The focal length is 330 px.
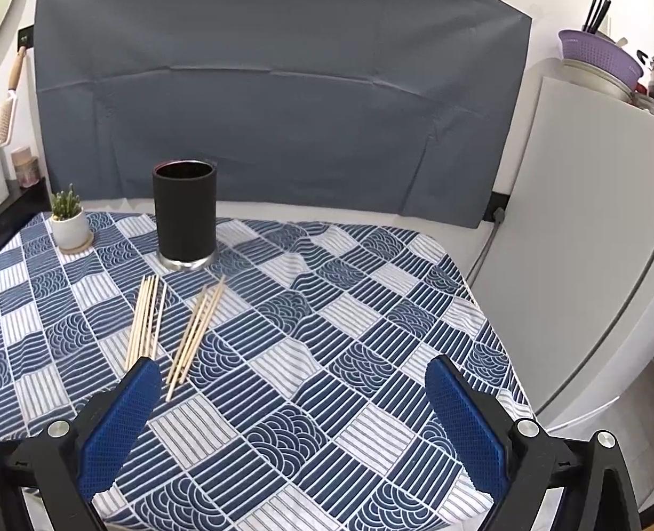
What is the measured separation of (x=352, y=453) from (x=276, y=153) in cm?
58.9

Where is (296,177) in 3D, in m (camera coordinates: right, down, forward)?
(-0.066, -0.196, 0.717)

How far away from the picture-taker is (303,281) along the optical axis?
54.9cm

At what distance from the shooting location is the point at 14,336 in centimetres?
31.3

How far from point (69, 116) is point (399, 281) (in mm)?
819

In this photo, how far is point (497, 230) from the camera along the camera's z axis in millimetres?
852

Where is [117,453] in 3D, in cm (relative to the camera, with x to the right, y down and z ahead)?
(-5.6, 5.2, 6.5)

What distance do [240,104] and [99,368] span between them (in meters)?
0.55

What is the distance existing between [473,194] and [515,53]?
39.7cm

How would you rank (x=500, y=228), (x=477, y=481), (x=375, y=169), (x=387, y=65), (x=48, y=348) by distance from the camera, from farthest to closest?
(x=500, y=228) → (x=375, y=169) → (x=387, y=65) → (x=48, y=348) → (x=477, y=481)

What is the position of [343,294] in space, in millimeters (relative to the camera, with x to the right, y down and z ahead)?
(27, 47, 543)

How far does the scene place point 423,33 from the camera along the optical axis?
548 millimetres

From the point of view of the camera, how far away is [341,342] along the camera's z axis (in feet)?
1.50

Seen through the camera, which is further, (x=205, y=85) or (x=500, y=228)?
(x=500, y=228)

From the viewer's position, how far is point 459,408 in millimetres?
88

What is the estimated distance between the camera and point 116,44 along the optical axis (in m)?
0.47

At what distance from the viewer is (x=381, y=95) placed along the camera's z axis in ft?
2.05

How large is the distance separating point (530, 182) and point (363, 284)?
1.793ft

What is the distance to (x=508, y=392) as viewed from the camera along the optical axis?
0.42m

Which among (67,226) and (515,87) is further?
(515,87)

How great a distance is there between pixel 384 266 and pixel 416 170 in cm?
27.0

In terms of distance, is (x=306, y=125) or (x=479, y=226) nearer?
(x=306, y=125)

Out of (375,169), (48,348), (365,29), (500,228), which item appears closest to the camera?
(48,348)
